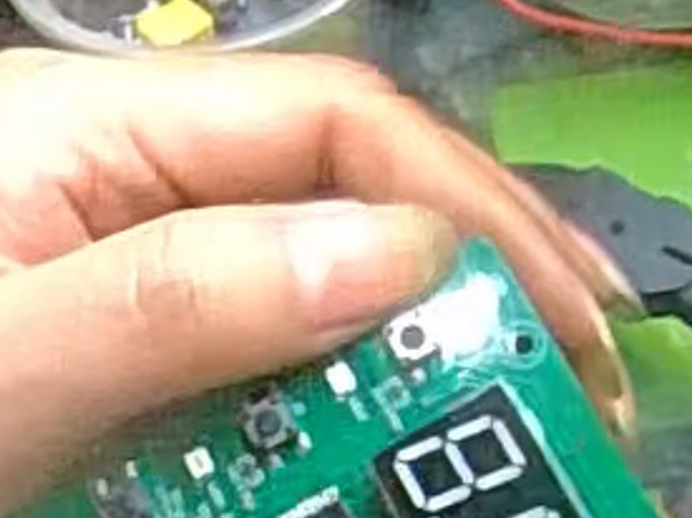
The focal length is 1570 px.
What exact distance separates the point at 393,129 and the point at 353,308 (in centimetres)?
2.7

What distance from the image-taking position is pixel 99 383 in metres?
0.196

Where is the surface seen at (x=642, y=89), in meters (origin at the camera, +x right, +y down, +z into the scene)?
(0.068, -0.039, 0.354)

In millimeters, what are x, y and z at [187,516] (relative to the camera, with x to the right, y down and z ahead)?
(-21, 34, 209)

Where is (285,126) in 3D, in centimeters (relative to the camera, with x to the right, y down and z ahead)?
(-0.8, -1.8, 21.2)

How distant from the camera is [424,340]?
208 mm

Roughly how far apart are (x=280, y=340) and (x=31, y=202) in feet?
0.127

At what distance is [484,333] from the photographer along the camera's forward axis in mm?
209

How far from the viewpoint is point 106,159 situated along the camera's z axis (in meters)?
0.210

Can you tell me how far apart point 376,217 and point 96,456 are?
48 mm

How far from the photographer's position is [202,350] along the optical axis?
19.7 cm

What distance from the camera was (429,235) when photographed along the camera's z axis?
0.210 meters

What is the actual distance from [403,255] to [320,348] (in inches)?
0.66

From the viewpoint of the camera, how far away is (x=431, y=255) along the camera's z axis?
21.0 centimetres

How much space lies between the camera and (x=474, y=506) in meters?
0.191

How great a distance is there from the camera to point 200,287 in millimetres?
193

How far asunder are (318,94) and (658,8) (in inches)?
5.71

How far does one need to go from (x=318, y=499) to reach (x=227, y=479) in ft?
0.041
